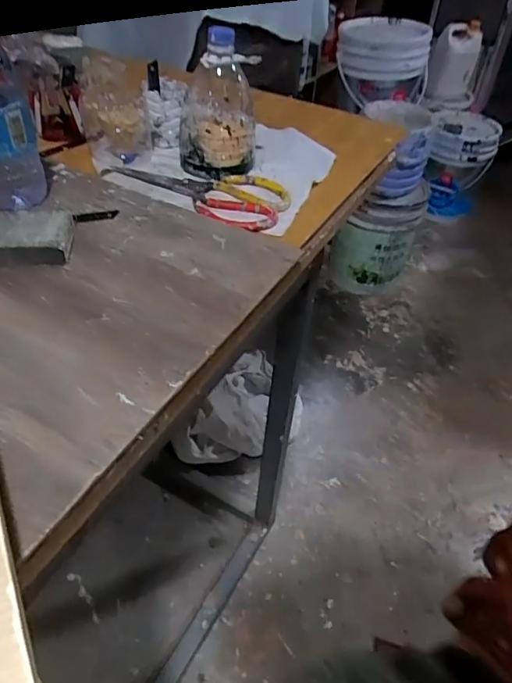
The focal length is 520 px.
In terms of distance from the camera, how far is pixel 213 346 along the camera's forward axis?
44.4 cm

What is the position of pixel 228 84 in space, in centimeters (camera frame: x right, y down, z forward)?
(-3.4, -31.3, 63.0)

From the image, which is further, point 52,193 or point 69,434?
point 52,193

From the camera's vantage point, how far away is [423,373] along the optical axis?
161.9 cm

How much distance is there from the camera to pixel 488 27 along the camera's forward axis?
2.158m

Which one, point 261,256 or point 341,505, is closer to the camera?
point 261,256

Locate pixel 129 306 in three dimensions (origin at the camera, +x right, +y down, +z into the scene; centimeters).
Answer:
(-11.6, -3.2, 47.2)

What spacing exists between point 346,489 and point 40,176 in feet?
3.370

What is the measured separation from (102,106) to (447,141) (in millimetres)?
1661

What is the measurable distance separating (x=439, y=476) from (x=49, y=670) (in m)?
0.961

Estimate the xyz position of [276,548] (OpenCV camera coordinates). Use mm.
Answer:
(48, 476, 1191)

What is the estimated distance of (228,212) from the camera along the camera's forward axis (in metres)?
0.615

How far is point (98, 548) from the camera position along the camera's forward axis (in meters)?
1.128

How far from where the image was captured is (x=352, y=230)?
1586 millimetres

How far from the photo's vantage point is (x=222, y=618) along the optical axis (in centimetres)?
105.1

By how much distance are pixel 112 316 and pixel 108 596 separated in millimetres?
847

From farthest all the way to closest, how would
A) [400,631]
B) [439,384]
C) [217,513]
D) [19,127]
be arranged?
1. [439,384]
2. [217,513]
3. [400,631]
4. [19,127]

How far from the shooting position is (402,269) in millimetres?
1804

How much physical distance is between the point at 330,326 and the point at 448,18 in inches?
48.55

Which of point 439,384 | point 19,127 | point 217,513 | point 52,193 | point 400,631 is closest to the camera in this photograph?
point 19,127

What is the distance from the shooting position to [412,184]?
158.4 cm

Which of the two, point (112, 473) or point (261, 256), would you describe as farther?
point (261, 256)

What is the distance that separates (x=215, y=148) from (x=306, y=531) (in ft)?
2.981
